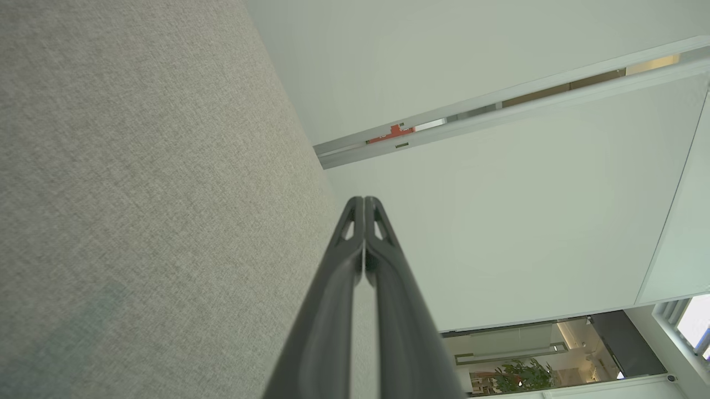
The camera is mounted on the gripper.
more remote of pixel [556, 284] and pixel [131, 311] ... pixel [556, 284]
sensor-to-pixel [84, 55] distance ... 13.9 cm
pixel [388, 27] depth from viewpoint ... 60.3 cm
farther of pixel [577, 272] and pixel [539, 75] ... pixel [577, 272]
